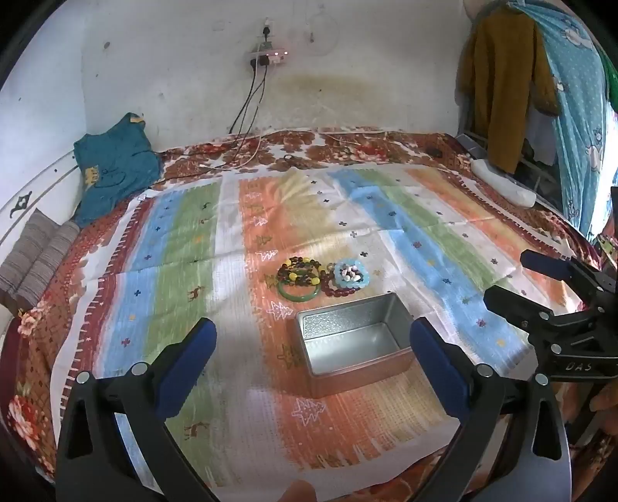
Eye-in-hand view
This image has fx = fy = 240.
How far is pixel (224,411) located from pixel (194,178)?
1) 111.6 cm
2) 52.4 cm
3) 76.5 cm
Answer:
3) 76.5 cm
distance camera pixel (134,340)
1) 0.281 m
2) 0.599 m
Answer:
1) 0.281 m
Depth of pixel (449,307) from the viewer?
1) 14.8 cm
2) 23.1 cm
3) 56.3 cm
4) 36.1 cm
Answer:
4) 36.1 cm
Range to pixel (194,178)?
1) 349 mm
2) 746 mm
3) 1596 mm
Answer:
2) 746 mm
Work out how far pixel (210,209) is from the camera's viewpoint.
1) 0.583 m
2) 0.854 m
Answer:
1) 0.583 m
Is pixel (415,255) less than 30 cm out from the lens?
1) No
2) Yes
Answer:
1) No
